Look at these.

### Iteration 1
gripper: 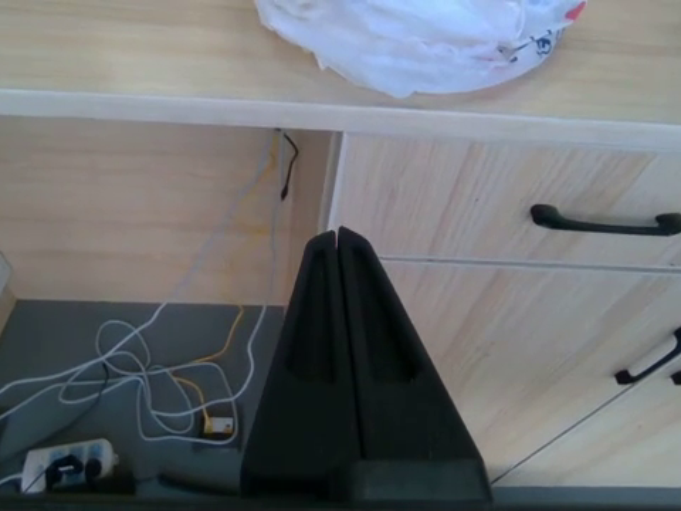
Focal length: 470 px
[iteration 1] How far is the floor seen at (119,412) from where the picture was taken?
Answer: about 107.1 centimetres

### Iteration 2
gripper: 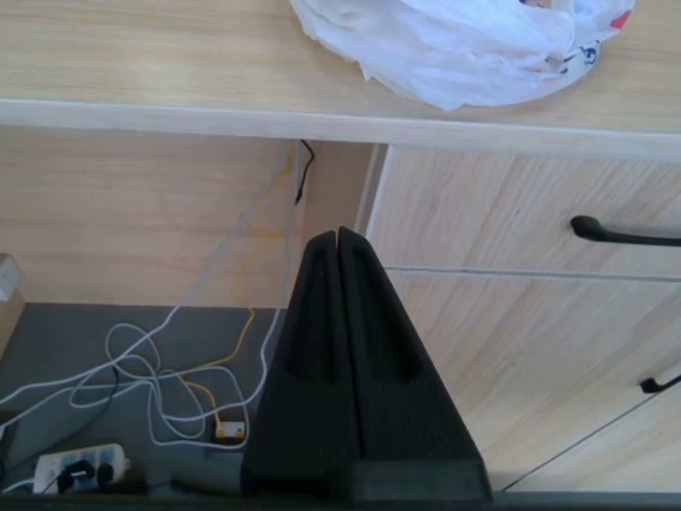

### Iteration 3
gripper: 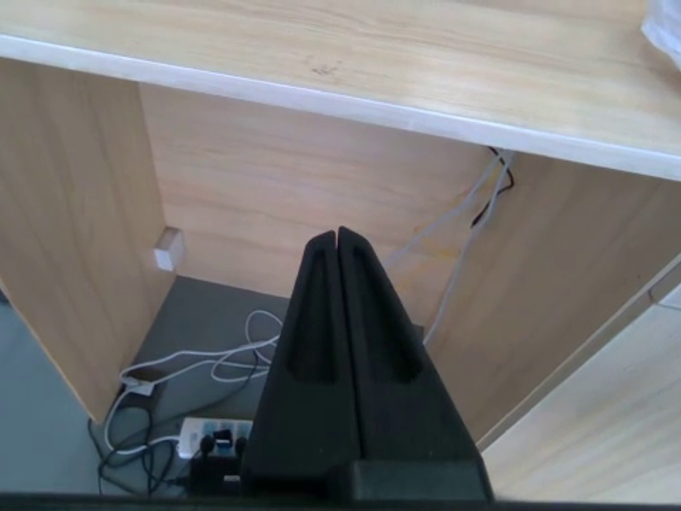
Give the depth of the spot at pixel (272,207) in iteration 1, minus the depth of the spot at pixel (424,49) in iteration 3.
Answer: 61.0 centimetres
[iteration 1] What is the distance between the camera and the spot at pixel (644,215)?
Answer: about 39.1 centimetres
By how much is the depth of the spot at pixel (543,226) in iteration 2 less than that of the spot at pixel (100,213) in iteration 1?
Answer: 61.9 centimetres
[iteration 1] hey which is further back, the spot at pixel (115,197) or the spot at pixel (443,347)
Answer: the spot at pixel (115,197)
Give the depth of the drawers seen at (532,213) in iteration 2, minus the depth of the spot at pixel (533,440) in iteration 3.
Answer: -34.9 centimetres
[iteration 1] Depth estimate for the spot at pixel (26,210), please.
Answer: about 97.3 centimetres
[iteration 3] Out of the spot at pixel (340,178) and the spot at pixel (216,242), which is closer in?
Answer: the spot at pixel (340,178)
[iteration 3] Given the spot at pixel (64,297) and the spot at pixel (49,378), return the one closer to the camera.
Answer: the spot at pixel (64,297)
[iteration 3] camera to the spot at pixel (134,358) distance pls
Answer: about 115.8 centimetres
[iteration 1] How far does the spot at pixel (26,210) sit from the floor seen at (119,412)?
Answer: about 50.9 centimetres
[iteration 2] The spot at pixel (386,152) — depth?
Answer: about 31.4 centimetres
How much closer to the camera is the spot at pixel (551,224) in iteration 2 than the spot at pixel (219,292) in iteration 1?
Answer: 87.1 centimetres
